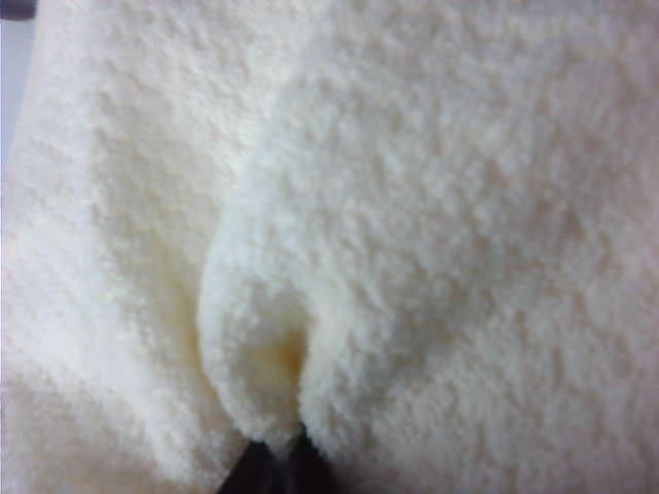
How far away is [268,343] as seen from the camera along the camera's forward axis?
0.090 m

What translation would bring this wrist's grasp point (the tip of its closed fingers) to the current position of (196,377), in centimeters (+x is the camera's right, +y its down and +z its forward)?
(-2.0, -1.0, 0.1)

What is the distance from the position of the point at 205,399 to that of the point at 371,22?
8.1 centimetres

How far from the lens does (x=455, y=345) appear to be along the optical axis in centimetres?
8.7

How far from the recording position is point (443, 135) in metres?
0.087

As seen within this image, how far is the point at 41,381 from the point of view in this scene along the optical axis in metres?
0.120

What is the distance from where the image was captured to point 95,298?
105mm

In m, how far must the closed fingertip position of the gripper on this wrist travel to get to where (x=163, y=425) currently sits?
0.027

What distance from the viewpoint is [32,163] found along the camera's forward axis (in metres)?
0.113

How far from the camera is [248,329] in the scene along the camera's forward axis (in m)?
0.089

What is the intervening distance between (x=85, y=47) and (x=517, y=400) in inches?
4.59

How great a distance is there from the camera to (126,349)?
0.332 ft

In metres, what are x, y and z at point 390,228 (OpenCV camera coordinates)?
(0.010, -0.003, 0.087)

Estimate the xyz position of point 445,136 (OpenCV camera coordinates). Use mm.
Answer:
(20, -20, 87)

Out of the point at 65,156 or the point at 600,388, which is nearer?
the point at 600,388

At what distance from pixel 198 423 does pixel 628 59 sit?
0.107m

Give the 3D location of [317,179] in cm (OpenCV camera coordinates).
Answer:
(-0.3, -1.3, 8.9)

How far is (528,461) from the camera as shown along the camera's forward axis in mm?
80

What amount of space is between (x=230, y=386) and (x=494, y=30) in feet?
0.275

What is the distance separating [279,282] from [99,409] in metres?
0.060

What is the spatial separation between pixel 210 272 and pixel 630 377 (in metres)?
0.078

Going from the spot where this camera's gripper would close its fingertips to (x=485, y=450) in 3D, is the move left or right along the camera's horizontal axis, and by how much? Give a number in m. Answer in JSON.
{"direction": "right", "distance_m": 0.035}
